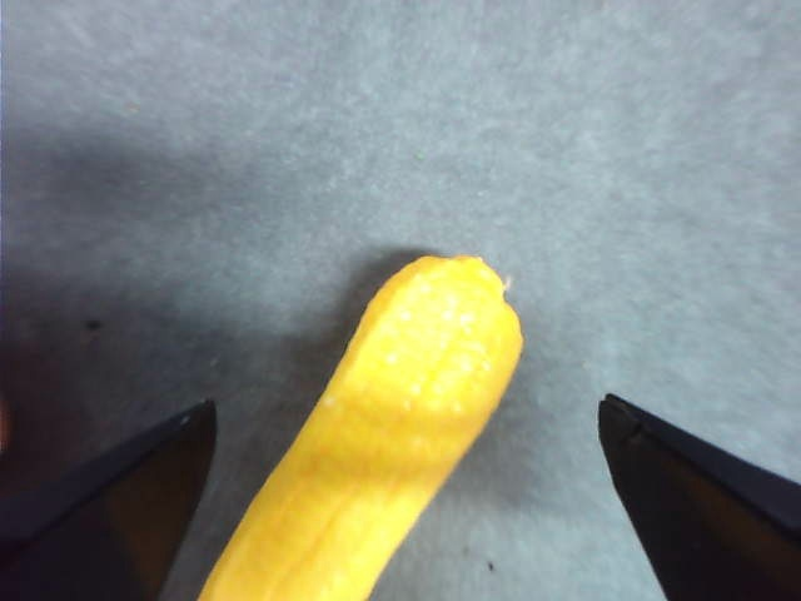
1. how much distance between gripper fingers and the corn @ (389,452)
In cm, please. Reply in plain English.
The separation between the fingertips and the corn @ (389,452) measures 1.0 cm.
